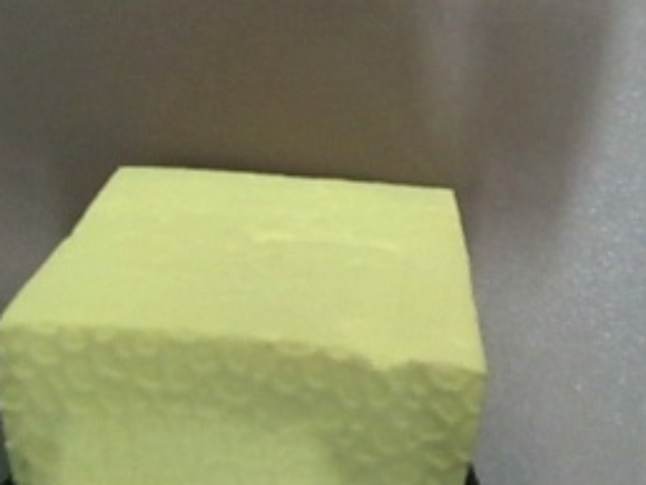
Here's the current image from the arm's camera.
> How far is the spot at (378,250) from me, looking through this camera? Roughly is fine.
~142 mm
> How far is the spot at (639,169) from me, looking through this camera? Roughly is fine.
~165 mm
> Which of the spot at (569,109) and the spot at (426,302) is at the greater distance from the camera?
the spot at (569,109)
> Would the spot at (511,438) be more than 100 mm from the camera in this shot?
yes
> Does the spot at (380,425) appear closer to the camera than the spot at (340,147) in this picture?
yes
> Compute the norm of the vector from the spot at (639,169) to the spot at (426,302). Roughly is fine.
~59 mm
